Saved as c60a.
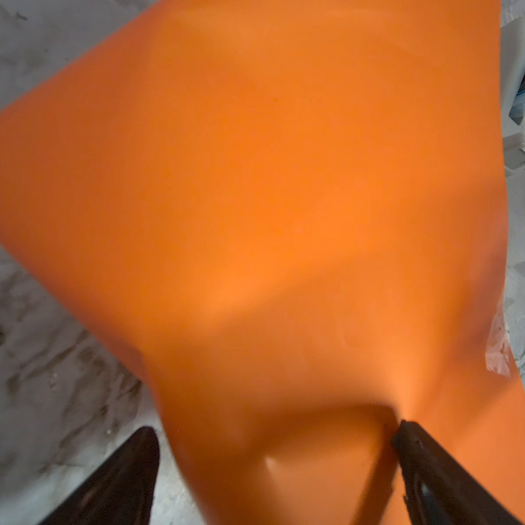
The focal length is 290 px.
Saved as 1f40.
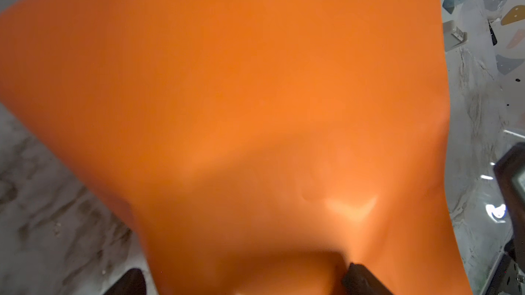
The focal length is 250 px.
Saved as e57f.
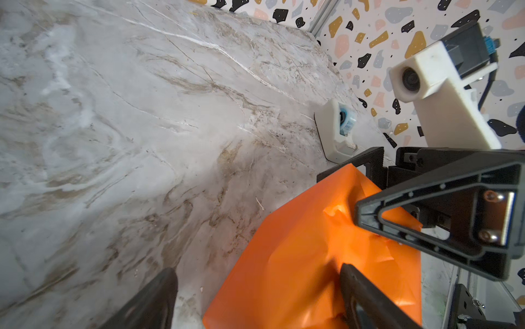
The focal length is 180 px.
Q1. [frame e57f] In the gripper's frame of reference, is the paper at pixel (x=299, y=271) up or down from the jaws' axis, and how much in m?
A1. 0.002 m up

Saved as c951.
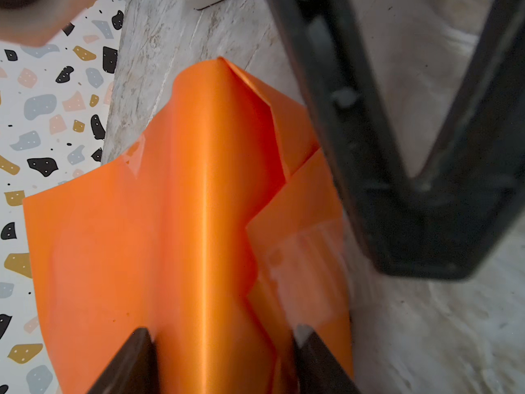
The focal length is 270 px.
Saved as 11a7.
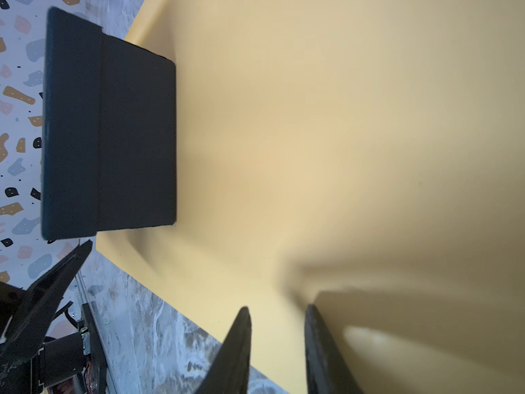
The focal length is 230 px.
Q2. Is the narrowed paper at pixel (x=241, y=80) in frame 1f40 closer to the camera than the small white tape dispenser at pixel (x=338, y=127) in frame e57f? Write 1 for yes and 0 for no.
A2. 1

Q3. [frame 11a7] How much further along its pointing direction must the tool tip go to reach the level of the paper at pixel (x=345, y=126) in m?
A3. Around 0.022 m

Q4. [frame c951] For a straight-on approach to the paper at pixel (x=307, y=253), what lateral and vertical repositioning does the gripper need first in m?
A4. 0.027 m to the right / 0.026 m up

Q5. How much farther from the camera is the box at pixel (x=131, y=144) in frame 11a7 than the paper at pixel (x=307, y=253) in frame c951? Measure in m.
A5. 0.065 m

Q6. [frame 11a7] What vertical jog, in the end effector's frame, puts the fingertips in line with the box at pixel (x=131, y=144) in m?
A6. 0.042 m up

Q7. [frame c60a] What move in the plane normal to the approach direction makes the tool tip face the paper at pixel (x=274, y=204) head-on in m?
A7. 0.001 m to the left / 0.068 m up

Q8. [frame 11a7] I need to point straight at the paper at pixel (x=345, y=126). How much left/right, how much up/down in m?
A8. 0.024 m to the right / 0.069 m up

